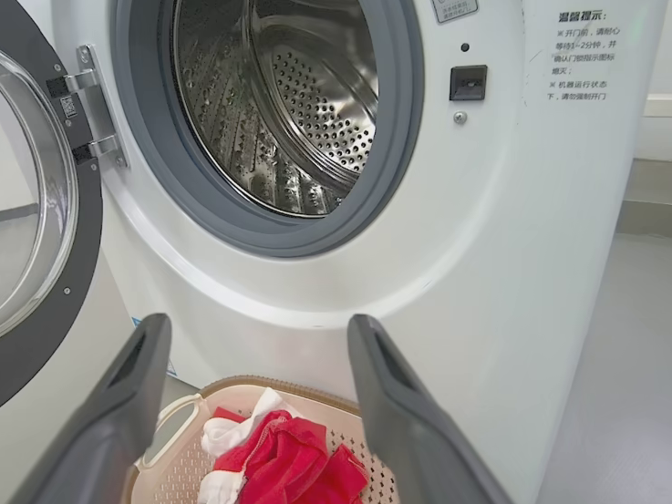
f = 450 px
Question: Please report the distance between the lens and the steel drum at pixel (281, 82). Round it.
Answer: Depth: 69cm.

Question: Which is farther from the spot the photo was taken from, the basket at pixel (159, 483) or pixel (446, 130)?
Answer: That would be the basket at pixel (159, 483).

Question: Pixel (553, 143) and pixel (597, 448): which of them is farther from the lens?
Answer: Probably pixel (597, 448).

Question: For this photo, is pixel (214, 113) or pixel (644, 232) closer to the camera?
Answer: Pixel (214, 113) sits closer.

Question: Depth estimate for pixel (94, 10), please. Round it.
Answer: It's roughly 41cm from the lens.

Question: How far is pixel (196, 39) from me, looking through this camera? Round it.
Answer: Depth: 53cm.

